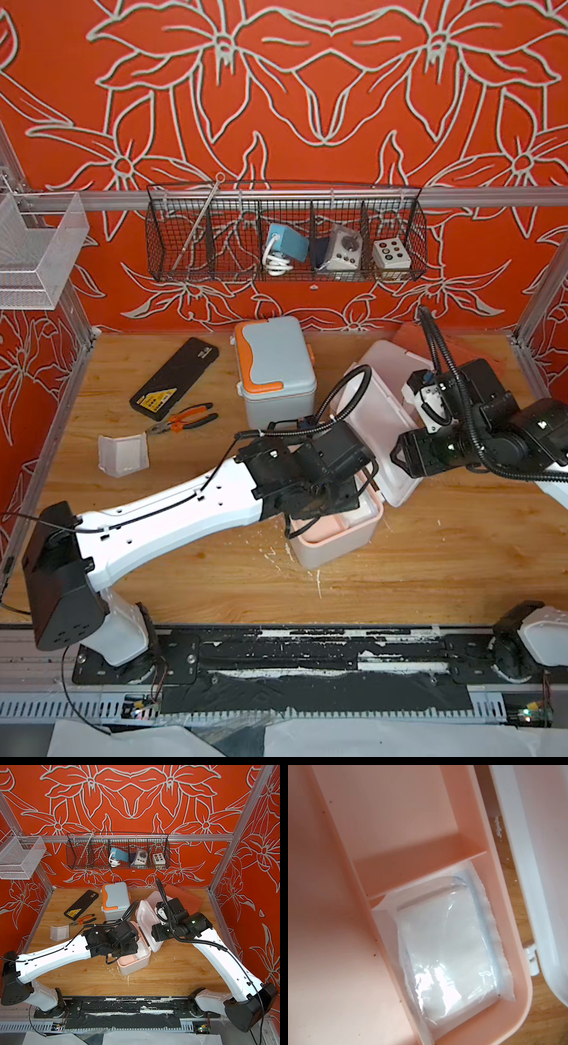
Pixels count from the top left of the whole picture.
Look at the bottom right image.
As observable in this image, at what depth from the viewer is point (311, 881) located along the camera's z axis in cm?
14.1

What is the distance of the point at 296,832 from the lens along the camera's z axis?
0.449 ft

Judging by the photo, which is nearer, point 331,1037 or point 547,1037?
point 331,1037

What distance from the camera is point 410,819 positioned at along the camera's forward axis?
0.16 metres

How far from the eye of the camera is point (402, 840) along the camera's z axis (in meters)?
0.15

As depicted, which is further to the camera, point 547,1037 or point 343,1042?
point 547,1037

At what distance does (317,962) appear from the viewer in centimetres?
14.5

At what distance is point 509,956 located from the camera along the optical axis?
0.17m

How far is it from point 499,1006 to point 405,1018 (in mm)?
65

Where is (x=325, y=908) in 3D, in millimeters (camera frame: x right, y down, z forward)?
(-56, 2, 144)

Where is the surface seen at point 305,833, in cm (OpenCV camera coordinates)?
(-6.3, -3.5, 13.8)

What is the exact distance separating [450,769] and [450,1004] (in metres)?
0.14

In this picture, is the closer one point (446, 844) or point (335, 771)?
point (335, 771)

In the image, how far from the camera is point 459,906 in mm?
163

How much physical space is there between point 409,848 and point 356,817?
0.03 metres

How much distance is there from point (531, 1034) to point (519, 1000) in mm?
212

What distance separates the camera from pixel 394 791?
151 millimetres

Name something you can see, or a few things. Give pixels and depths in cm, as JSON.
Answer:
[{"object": "wrapped gauze", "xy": [450, 950], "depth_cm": 16.4}]
